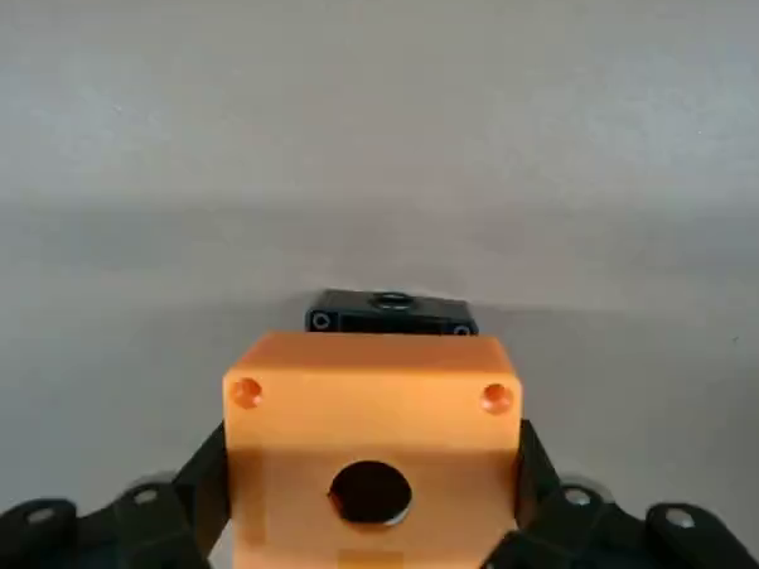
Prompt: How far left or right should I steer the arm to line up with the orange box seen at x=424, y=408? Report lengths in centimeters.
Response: right by 1.3 cm

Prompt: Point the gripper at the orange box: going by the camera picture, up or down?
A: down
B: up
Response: B

